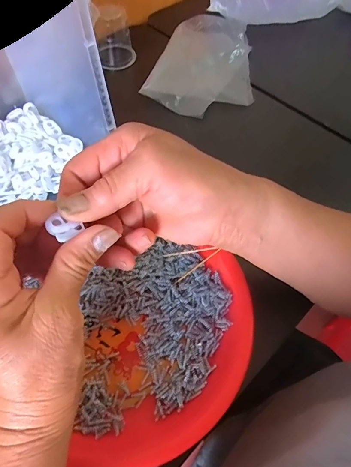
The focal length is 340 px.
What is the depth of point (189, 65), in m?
0.494
